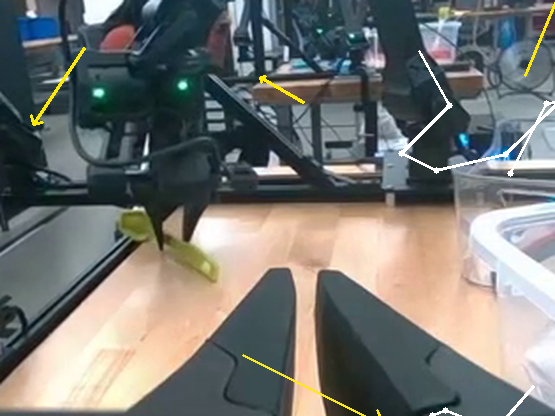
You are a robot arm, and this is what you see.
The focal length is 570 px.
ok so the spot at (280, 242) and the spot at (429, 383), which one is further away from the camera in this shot spot at (280, 242)
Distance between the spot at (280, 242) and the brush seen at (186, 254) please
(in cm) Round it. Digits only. 12
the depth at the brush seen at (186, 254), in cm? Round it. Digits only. 65
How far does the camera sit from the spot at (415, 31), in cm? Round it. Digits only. 67
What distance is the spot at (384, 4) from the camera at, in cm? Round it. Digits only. 66
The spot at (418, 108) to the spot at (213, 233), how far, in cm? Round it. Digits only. 30
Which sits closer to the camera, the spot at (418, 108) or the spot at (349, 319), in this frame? spot at (349, 319)
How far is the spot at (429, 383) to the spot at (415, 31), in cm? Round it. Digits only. 66
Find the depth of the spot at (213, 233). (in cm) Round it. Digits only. 75
